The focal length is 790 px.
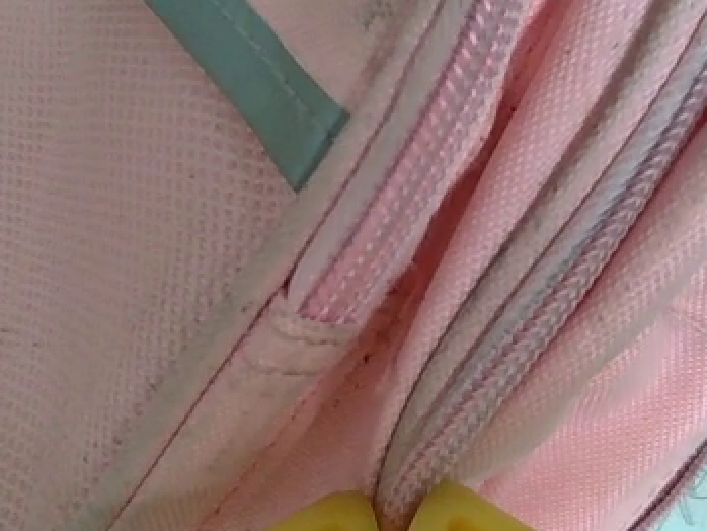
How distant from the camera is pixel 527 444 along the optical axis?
0.314 ft

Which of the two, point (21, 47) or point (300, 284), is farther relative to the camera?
point (21, 47)

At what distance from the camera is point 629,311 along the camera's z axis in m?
0.09

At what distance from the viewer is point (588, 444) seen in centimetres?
10.6

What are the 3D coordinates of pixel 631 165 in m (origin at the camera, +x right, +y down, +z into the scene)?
(0.031, -0.011, 0.087)

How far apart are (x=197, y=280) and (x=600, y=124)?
5.0 cm

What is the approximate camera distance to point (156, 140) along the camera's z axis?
0.11 meters

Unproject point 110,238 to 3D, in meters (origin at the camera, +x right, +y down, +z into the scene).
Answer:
(-0.033, -0.004, 0.108)

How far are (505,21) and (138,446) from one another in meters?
0.07

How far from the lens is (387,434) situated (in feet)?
0.30

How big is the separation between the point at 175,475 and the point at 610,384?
0.182 ft

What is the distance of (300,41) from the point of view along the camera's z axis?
3.63 inches

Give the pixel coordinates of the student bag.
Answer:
(84, 203)

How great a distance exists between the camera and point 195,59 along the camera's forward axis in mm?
102

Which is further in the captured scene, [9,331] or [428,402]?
[9,331]

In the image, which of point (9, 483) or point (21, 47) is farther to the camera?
point (21, 47)

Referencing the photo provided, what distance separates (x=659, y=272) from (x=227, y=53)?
58 millimetres

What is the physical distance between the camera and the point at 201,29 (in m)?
0.10
